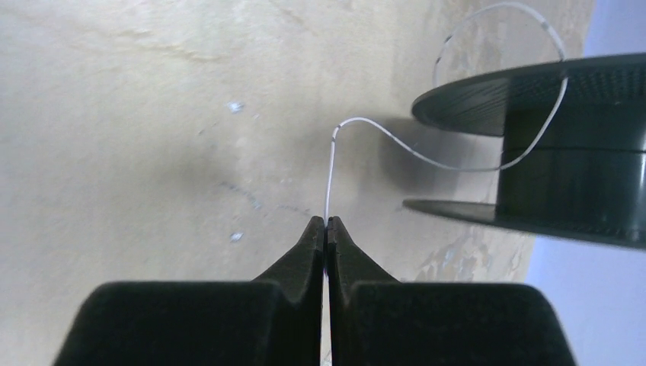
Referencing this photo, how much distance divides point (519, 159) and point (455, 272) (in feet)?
0.67

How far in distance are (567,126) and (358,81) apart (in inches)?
4.73

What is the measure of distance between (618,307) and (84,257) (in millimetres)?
607

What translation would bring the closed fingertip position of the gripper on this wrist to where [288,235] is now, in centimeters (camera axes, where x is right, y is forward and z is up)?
(-2.4, 5.9, -1.4)

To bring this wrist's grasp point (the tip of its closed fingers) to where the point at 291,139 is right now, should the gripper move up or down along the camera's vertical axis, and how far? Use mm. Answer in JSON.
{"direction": "up", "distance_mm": 44}

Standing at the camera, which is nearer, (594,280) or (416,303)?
(416,303)

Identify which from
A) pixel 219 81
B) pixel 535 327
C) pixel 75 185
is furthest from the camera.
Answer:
pixel 219 81

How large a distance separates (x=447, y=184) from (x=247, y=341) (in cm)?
30.1

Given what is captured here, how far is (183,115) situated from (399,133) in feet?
0.51

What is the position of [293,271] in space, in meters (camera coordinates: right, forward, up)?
(-0.009, 0.084, -0.021)

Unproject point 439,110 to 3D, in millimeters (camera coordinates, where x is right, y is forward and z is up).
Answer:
(68, 203, 48)

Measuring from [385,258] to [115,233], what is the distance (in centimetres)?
19.6

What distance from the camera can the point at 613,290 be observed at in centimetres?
45.5

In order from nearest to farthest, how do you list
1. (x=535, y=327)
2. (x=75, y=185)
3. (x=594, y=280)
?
(x=535, y=327)
(x=75, y=185)
(x=594, y=280)

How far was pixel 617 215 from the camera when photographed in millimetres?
165

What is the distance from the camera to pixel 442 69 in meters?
0.26

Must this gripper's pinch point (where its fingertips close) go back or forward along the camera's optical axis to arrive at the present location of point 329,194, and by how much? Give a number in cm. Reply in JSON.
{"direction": "forward", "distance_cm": 7.3}

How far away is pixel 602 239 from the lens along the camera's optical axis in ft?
0.50

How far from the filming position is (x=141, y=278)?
161mm

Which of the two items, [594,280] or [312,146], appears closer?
[312,146]

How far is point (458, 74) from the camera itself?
10.98 inches

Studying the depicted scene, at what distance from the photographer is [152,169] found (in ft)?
0.50

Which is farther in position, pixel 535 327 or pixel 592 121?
pixel 592 121

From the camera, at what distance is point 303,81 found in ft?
0.62

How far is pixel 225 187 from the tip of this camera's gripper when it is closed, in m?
0.06

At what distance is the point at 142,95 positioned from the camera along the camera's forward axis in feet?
0.47

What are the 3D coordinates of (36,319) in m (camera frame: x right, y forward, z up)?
(-0.124, 0.138, -0.056)
